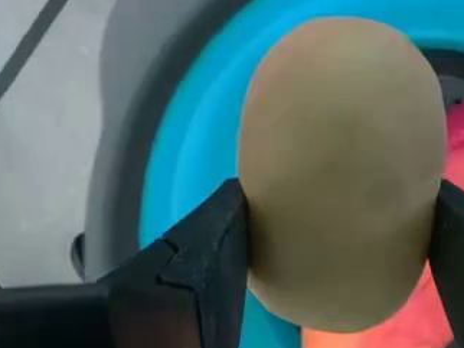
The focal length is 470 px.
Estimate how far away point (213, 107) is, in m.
0.17
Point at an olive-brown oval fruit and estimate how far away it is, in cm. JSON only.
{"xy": [339, 162], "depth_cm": 8.9}
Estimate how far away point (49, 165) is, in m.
1.51
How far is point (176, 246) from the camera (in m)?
0.07
